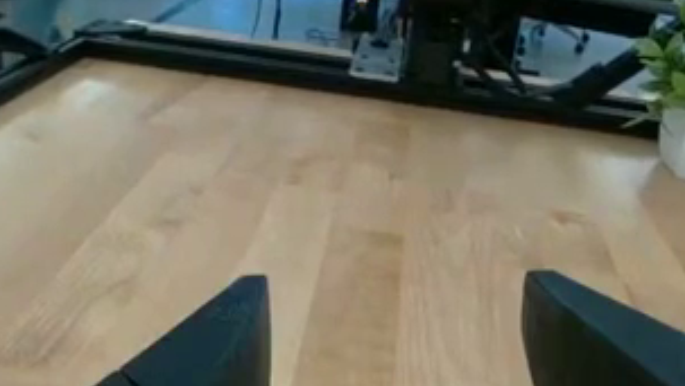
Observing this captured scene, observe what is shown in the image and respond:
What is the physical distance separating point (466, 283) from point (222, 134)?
261 mm

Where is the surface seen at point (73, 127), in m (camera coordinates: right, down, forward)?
(-0.218, -0.053, 0.585)

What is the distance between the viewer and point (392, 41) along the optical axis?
862mm

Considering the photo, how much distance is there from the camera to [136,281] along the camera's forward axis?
403 mm

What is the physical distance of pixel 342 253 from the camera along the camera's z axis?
1.496 feet

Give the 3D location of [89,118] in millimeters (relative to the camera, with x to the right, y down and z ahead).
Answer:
(-212, -62, 604)

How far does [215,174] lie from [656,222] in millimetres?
330

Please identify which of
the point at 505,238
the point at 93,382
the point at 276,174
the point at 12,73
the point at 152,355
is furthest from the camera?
the point at 12,73

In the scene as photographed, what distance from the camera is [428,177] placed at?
57.8 cm

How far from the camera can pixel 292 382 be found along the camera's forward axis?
0.34m

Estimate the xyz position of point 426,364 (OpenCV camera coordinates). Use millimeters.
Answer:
(41, 85, 368)

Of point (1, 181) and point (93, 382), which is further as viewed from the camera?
point (1, 181)

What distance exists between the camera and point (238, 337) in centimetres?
8.4

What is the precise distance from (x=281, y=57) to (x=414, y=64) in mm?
149

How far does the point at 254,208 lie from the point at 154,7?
11.096 feet

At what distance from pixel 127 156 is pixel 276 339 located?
24.2cm

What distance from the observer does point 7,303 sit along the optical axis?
0.37 metres

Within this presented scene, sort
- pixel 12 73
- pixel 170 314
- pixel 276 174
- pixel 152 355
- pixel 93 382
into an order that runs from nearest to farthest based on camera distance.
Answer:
pixel 152 355 < pixel 93 382 < pixel 170 314 < pixel 276 174 < pixel 12 73

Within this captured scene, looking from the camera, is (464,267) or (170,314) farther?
(464,267)

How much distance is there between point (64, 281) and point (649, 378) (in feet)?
1.21

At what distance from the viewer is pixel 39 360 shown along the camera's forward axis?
1.096 feet

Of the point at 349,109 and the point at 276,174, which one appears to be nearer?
the point at 276,174

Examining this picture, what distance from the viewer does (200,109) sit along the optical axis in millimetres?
657
